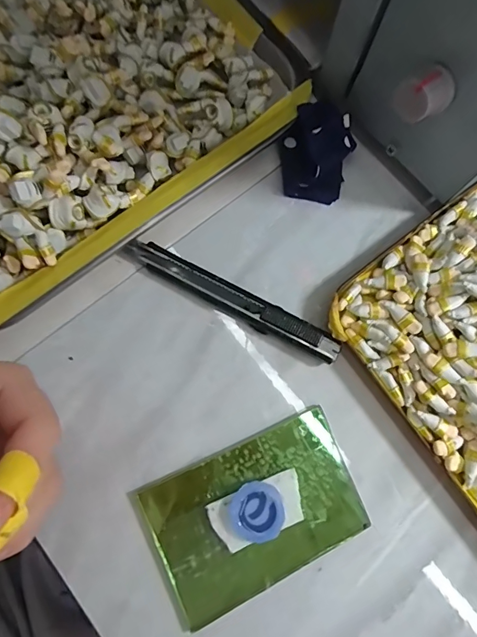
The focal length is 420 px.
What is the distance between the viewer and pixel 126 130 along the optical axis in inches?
9.40

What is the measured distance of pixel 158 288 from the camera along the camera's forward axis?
24.1cm

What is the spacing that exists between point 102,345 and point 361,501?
0.162 meters

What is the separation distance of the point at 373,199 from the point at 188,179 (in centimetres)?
11.5

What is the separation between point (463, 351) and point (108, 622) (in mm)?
220

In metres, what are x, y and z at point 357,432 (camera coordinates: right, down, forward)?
(0.065, 0.061, 0.231)

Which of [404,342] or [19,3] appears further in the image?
[19,3]

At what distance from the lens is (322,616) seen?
0.699 ft

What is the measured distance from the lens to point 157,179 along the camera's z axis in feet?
0.785

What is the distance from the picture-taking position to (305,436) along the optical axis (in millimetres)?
227

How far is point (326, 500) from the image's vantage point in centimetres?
21.9

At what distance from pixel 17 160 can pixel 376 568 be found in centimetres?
27.9

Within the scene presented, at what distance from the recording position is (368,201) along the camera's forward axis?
0.257 m

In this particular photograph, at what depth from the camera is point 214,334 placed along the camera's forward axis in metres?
0.235

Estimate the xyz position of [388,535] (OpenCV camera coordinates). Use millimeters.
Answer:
(77, 111, 220)

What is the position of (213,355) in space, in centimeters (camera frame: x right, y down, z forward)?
(-1.4, 2.0, 23.5)

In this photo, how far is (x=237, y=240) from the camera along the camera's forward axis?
0.821 ft

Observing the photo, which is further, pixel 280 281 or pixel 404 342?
pixel 280 281

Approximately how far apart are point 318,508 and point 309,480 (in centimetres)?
1.4

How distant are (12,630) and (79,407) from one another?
21.6cm
